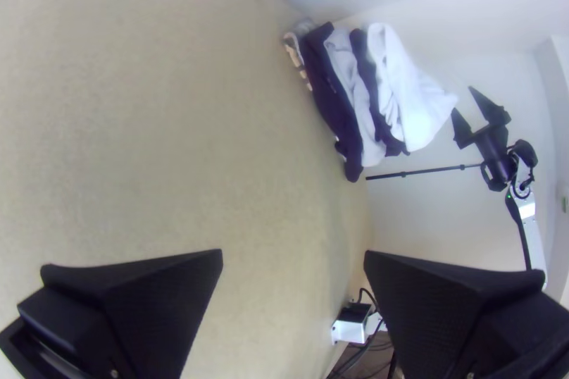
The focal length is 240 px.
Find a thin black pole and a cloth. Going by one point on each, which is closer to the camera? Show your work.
Thin black pole: at (472, 165), depth ≈ 91.4 cm
Cloth: at (334, 105), depth ≈ 41.4 cm
Depths: 41.4 < 91.4
Answer: cloth
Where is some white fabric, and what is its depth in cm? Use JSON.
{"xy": [338, 44], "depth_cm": 34.8}
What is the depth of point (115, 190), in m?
0.154
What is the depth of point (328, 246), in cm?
42.4
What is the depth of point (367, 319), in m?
0.420
